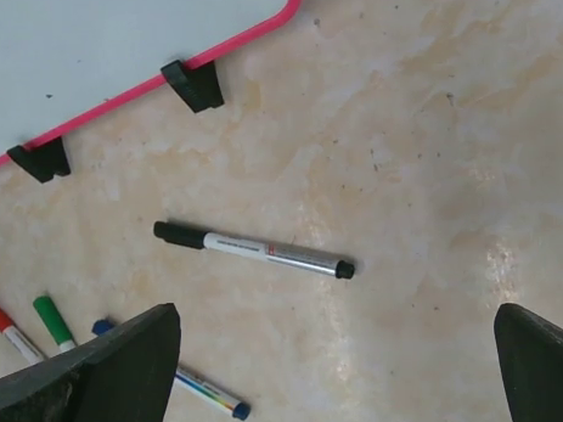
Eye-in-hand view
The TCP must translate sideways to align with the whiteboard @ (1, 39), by 19.0 cm left.
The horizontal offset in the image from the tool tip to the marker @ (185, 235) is 10.2 cm left.
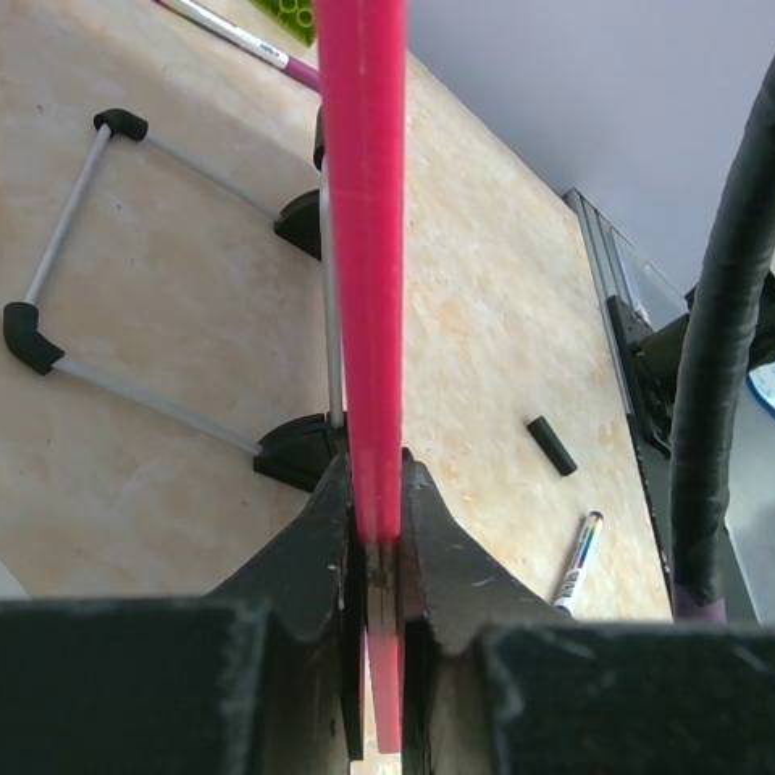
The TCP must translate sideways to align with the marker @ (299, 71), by 5.8 cm left.
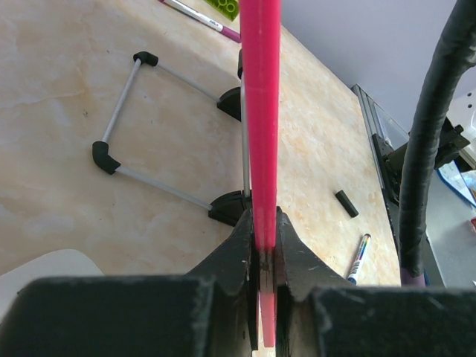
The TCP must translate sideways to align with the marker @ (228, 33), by 5.8 cm left.
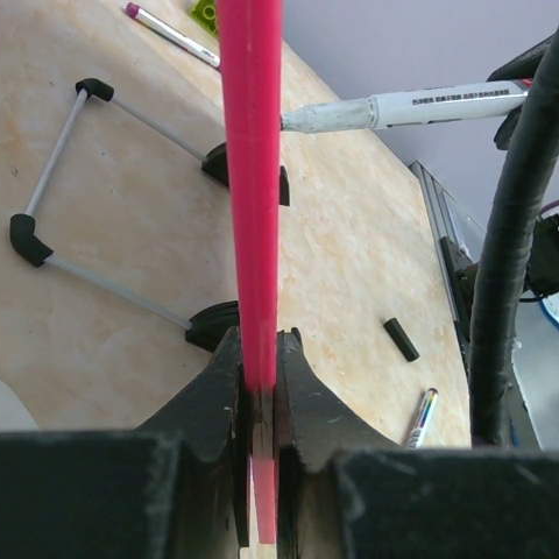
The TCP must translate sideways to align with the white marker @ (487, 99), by 7.0 cm right.
